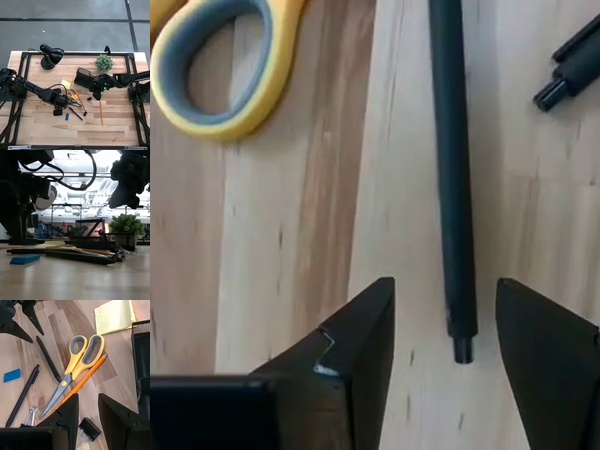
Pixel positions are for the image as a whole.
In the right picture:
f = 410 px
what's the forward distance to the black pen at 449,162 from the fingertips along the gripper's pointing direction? About 2.4 cm.
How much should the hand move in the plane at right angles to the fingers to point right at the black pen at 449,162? Left: 0.0 cm, then up: 3.2 cm.
